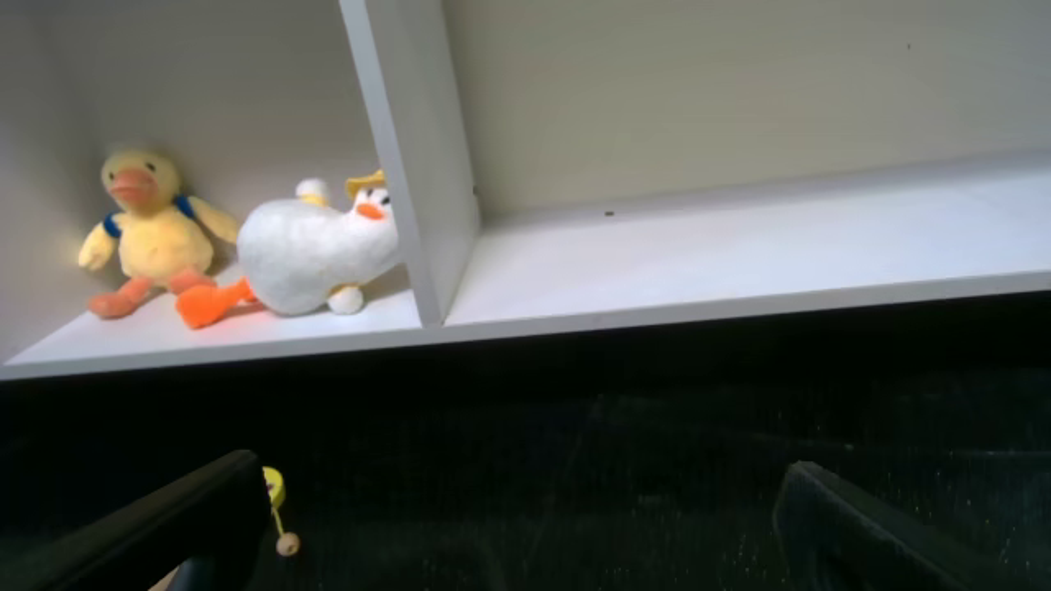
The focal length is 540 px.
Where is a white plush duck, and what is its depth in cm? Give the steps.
Pixel: (316, 251)
Endpoints: (279, 201), (292, 313)
Apparent size = sqrt((292 - 279)^2 + (313 - 201)^2) = 113 px
True size ≈ 7.3 cm
Depth = focal length * true size / apparent size = 540 * 7.3 / 113 = 34.9 cm
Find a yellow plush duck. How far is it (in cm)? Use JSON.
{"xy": [166, 247], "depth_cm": 41.6}
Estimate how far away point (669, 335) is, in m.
0.425
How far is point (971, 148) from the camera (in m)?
0.417
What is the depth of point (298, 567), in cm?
29.3
